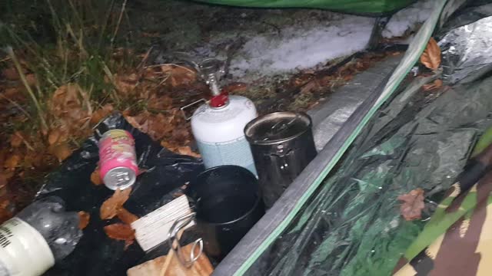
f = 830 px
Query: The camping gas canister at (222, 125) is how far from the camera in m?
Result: 1.42
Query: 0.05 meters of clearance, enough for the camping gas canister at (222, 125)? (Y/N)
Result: N.
